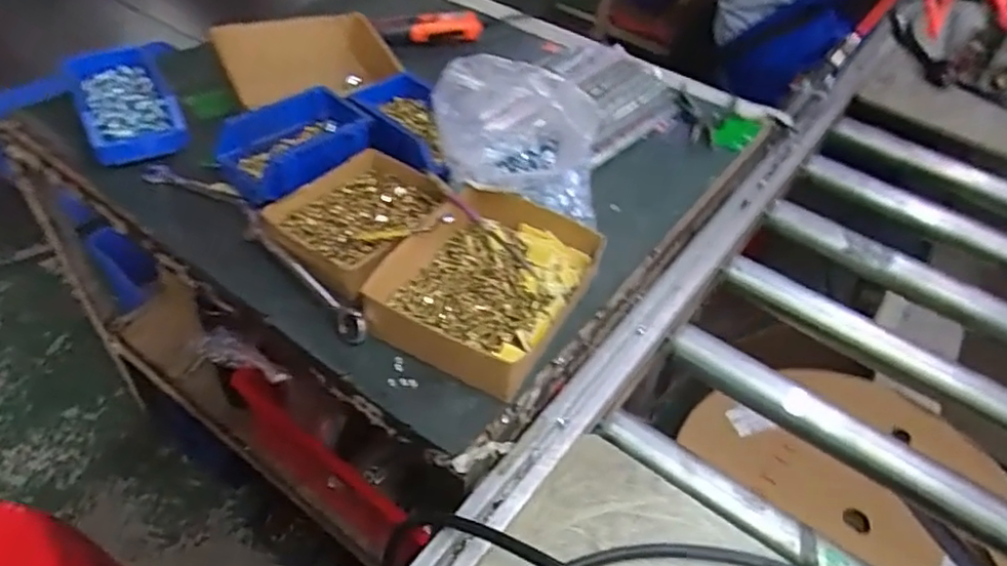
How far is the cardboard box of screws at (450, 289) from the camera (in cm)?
69.7
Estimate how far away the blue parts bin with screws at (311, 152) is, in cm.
80.1
